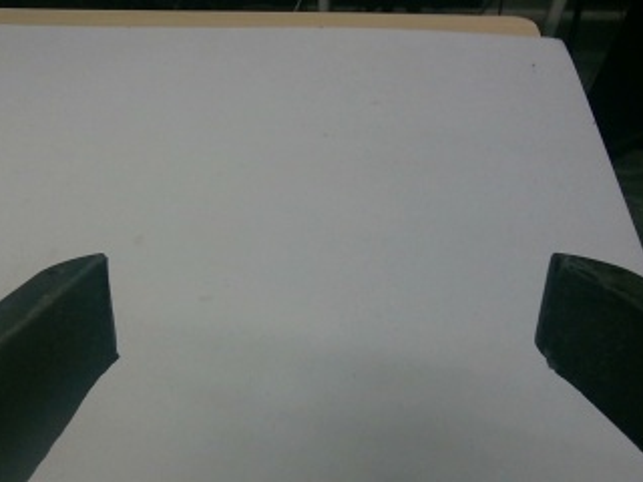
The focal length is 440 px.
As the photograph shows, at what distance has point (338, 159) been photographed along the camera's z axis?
273 mm

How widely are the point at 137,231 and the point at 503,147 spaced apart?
0.730 ft

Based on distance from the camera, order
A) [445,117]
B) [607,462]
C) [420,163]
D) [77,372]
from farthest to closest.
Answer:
[445,117] → [420,163] → [607,462] → [77,372]

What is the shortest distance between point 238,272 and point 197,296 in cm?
2.3

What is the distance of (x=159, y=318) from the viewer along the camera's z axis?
0.646 feet

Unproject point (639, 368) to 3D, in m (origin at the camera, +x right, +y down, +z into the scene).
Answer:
(0.050, 0.020, 0.073)

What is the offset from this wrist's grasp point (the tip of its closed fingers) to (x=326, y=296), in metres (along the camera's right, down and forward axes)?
(0.003, 0.019, 0.090)

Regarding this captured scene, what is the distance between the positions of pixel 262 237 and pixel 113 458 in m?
0.120

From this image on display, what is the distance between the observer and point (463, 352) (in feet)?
0.599

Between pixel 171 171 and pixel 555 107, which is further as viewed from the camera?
pixel 555 107

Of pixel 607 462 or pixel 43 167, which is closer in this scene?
pixel 607 462

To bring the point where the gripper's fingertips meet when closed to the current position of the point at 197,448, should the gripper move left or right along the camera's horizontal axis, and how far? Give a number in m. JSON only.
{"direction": "left", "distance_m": 0.044}

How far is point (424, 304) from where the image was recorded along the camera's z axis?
0.199m

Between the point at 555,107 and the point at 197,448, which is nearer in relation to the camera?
the point at 197,448

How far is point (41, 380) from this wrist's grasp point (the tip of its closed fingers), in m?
0.066

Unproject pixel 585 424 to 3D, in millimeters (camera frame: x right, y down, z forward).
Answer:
(93, 65, 163)

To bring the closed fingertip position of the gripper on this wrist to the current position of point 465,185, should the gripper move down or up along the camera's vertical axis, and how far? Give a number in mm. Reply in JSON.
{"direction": "up", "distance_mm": 37}

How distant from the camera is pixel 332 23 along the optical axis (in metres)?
0.430

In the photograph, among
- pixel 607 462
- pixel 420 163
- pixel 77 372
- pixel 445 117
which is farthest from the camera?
pixel 445 117

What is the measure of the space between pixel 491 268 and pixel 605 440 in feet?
0.261

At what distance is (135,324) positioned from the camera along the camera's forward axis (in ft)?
0.640

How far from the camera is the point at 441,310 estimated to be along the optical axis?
19.7 centimetres

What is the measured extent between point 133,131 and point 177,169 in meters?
0.068

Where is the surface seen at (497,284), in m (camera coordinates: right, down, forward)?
(0.079, 0.020, 0.206)

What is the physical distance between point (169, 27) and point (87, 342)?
46.4 cm

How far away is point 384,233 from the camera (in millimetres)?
229

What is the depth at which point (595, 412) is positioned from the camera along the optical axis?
0.166 meters
